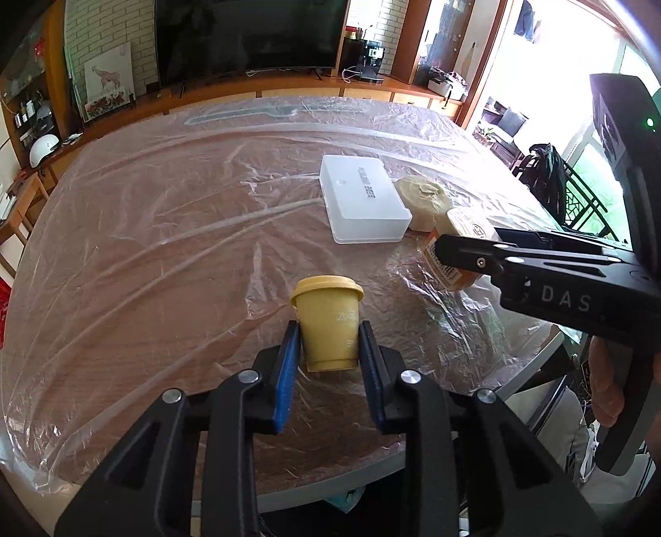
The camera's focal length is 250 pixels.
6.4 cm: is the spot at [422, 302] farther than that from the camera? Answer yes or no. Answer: yes
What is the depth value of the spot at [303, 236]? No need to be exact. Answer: 18 cm
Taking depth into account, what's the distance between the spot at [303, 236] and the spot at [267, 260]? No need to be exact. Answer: 3 cm
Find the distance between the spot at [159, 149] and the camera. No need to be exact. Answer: 23 cm
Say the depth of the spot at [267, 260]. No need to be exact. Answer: 16 cm
